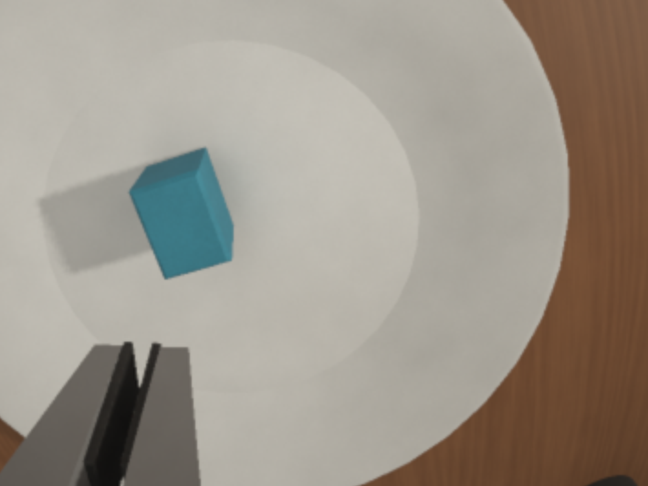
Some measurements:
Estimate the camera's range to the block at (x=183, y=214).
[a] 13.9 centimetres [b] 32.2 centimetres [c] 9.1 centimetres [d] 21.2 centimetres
a

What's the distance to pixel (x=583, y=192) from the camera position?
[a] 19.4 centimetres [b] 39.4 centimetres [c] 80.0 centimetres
a

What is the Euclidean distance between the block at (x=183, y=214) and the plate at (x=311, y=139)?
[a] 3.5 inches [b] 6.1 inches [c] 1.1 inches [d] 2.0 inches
d

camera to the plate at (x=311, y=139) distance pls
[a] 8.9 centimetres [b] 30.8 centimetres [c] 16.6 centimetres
c

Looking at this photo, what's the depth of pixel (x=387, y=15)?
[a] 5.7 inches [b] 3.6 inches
a

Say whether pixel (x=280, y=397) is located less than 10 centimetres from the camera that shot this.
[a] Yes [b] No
b

